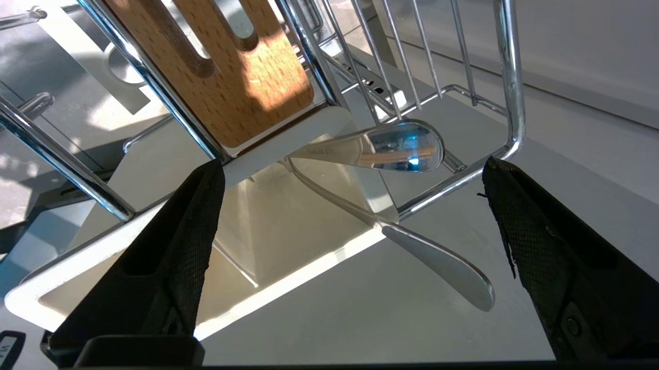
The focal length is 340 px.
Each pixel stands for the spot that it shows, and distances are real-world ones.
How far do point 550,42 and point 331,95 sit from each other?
233 mm

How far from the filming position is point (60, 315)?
14.6 centimetres

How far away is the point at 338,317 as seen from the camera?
0.683ft

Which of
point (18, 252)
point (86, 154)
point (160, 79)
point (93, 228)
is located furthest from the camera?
point (86, 154)

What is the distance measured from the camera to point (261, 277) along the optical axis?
17.6cm

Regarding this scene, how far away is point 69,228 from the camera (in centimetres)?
46.8

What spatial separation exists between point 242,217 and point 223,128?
0.089 meters

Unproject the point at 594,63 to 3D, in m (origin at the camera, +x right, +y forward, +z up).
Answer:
(0.193, 0.241, 0.092)

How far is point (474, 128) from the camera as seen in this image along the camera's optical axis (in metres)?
0.285

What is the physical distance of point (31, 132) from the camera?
0.108 meters

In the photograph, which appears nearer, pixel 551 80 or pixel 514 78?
pixel 514 78

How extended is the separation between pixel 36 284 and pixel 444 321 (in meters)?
0.191

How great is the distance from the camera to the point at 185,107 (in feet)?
0.393

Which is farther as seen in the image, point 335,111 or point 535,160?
point 535,160

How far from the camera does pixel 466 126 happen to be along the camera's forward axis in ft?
0.952

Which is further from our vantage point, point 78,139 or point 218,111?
point 78,139

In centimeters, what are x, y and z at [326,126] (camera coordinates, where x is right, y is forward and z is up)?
(-0.1, 13.2, 2.5)

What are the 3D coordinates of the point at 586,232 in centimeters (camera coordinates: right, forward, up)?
(6.1, 7.9, -1.0)

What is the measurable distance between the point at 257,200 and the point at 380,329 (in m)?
0.110

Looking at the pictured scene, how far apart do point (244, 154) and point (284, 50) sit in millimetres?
42

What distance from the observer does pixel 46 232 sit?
469mm

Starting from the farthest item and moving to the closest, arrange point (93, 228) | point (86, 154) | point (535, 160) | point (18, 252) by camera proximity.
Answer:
point (86, 154) > point (18, 252) > point (535, 160) > point (93, 228)

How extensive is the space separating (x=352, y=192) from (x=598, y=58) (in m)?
0.214
